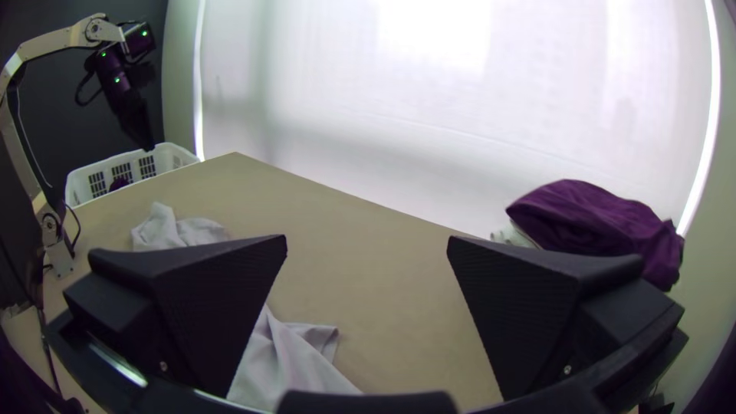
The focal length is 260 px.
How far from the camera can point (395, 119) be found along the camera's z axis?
0.631 metres

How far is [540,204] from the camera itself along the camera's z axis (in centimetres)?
31.0

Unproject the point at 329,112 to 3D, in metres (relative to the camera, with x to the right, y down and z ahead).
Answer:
(-0.111, -0.179, 0.723)

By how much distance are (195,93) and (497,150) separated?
1.265 m

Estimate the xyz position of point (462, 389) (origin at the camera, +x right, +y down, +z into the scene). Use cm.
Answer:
(10.7, 24.5, 21.2)

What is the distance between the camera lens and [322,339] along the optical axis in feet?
0.895

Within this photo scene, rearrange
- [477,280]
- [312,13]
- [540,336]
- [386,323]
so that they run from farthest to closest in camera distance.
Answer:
[312,13]
[386,323]
[477,280]
[540,336]

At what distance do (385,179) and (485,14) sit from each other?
48.3cm

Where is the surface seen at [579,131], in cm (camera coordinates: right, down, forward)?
(45.1, -9.5, 42.5)

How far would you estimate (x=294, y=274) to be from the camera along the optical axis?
1.252 ft

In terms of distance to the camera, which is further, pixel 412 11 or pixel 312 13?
pixel 312 13

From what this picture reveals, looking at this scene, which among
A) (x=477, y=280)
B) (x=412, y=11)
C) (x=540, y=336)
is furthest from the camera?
(x=412, y=11)

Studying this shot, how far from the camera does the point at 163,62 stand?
1.151m

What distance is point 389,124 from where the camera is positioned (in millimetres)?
644

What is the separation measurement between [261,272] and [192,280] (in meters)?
0.036

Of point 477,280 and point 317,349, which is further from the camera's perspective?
point 317,349

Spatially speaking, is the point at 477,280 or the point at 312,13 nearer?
the point at 477,280

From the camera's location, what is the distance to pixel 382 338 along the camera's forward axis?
287 mm

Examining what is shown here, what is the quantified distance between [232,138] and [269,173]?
0.384 m

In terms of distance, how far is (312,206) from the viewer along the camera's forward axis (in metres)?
0.588

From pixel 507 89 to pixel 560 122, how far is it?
0.454ft

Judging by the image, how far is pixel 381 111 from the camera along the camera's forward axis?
0.644 m

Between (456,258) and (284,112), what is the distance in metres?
0.809
